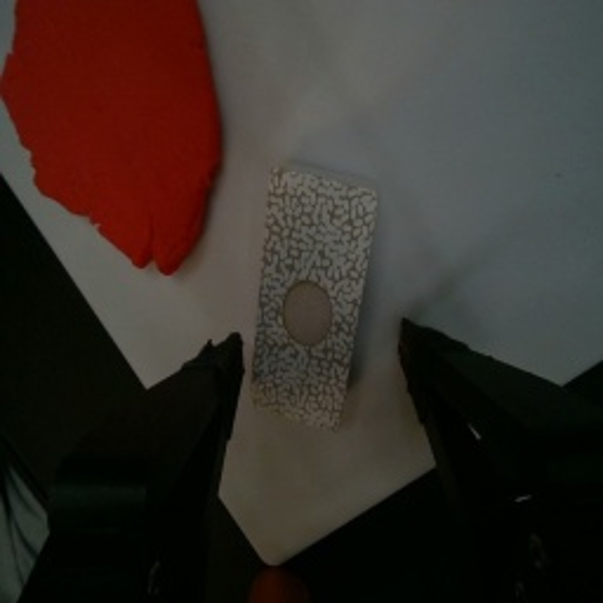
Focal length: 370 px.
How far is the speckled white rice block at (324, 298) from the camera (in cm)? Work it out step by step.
Physical span ~ 3.6 cm
Edge pixels: (260, 292), (359, 302)
Span in the image = sqrt((359 - 260)**2 + (302 - 292)**2) = 100 px
Depth = focal length * physical span / span in the image = 370 * 3.6 / 100 = 13.3 cm
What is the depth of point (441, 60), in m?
0.123
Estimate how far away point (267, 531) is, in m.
0.179
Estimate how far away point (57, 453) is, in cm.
20.1
